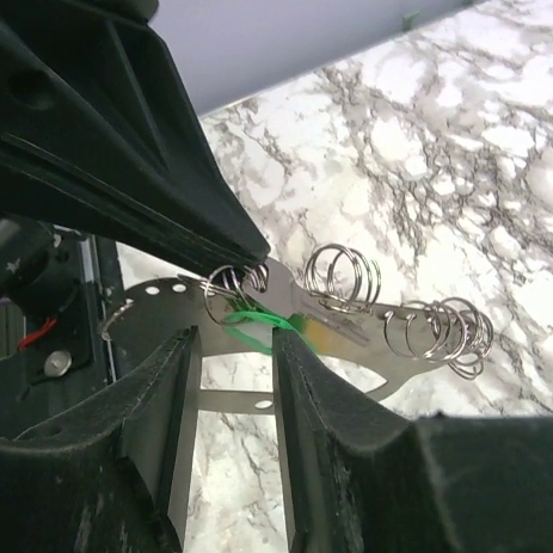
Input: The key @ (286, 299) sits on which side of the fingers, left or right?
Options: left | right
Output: right
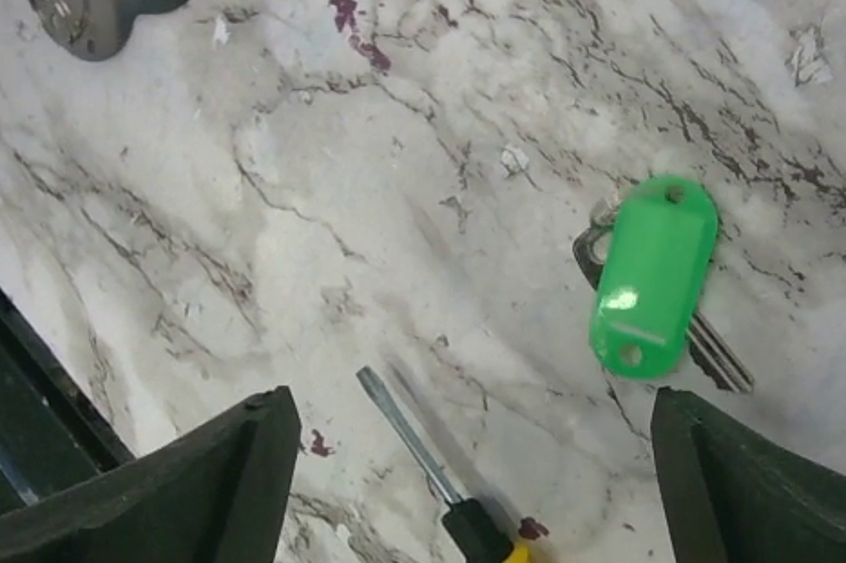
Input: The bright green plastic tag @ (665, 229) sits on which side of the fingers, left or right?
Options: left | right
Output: right
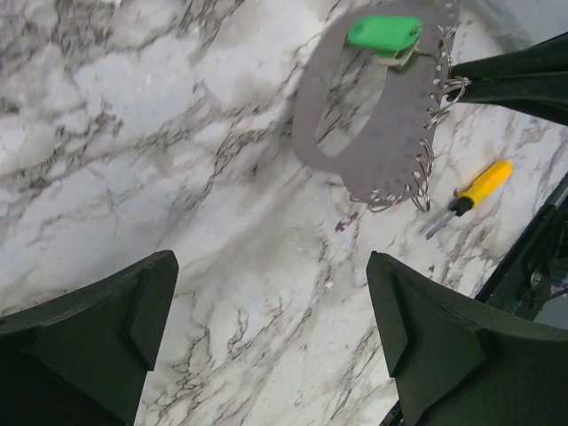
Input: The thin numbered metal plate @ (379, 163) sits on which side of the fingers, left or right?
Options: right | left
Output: right
